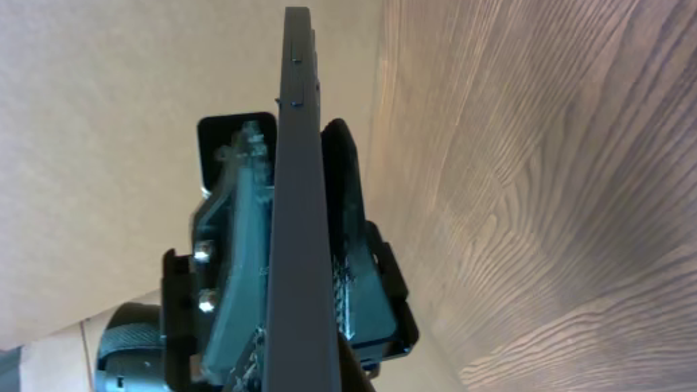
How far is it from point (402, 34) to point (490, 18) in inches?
5.86

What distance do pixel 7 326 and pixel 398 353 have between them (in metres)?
0.803

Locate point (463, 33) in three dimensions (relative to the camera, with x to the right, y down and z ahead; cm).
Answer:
(10.5, -14.9, 40.8)

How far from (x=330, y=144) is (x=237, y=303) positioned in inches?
2.22

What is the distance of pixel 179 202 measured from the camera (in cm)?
63.3

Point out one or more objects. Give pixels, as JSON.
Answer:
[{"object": "phone", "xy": [296, 183]}]

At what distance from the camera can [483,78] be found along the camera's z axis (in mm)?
410

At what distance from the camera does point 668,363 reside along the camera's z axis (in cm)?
36.3

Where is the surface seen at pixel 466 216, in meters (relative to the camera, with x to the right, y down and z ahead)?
(0.145, 0.025, 0.555)

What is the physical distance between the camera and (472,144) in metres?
0.474

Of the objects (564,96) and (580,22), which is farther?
(564,96)

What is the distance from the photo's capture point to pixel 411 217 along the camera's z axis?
72.6cm

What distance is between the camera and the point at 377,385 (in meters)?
0.863

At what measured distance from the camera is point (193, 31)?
16.63 inches

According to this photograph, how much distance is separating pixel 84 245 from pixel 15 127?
24.7 cm

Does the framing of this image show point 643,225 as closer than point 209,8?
Yes

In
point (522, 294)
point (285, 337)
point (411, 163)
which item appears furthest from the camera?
point (411, 163)

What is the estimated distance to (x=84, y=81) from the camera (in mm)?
408
